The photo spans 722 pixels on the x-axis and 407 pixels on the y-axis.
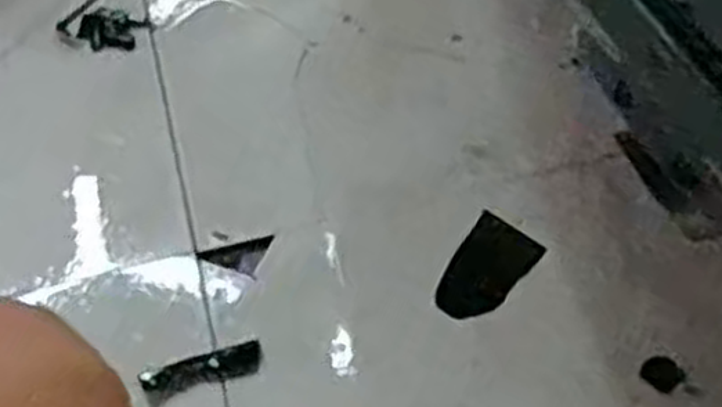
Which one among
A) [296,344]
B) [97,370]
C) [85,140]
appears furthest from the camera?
[85,140]

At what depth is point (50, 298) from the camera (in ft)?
2.98

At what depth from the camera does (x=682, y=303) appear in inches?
35.45

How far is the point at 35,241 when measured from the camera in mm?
1020

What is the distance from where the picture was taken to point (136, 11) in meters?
1.10

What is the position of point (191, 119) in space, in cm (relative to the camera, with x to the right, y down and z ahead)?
(-16.7, -8.3, 105.0)

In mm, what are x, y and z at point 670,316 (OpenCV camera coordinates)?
(266, 97, 895)

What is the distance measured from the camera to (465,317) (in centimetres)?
88.9

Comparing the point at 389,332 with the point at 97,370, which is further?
the point at 389,332

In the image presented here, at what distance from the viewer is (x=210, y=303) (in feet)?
2.98

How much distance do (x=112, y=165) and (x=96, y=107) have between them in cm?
6.6

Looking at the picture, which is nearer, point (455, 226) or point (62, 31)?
point (455, 226)

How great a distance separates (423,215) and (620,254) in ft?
0.58

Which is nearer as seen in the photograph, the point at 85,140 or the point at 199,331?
the point at 199,331

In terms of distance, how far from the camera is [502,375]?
0.84 meters

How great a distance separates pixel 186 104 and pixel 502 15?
1.114 ft

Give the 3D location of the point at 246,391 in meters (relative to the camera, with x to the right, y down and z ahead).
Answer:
(-0.091, 0.150, 0.852)

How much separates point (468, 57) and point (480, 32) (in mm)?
31

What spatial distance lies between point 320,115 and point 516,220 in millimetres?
247

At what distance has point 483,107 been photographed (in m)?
1.08

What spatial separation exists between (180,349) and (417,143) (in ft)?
1.10

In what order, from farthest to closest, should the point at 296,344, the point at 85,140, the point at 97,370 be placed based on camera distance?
the point at 85,140
the point at 296,344
the point at 97,370

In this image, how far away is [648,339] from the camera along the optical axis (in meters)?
0.88
